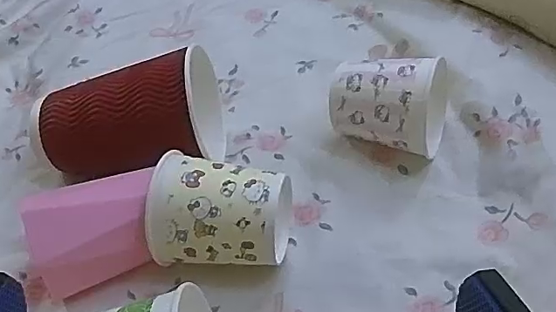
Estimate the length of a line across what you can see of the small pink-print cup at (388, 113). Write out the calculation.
Actual span ≈ 5.9 cm
Edge pixels: (388, 58), (388, 146)
Span in the image = 146 - 58 = 88 px
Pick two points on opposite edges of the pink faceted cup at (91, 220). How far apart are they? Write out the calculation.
Actual span ≈ 5.9 cm
Edge pixels: (83, 183), (105, 281)
Span in the image = sqrt((105 - 83)^2 + (281 - 183)^2) = 100 px
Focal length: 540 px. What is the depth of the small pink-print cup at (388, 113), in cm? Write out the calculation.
Depth = focal length * actual span / span in the image = 540 * 5.9 / 88 = 36.2 cm
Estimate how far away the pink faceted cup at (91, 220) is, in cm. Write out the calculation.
Depth = focal length * actual span / span in the image = 540 * 5.9 / 100 = 31.9 cm
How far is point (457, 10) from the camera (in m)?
0.453
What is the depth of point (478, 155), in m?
0.346
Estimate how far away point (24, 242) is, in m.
0.351
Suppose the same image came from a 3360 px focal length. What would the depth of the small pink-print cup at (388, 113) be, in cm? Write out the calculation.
Depth = focal length * actual span / span in the image = 3360 * 5.9 / 88 = 225.3 cm
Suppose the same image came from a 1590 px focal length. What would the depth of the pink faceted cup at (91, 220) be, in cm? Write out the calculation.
Depth = focal length * actual span / span in the image = 1590 * 5.9 / 100 = 93.8 cm
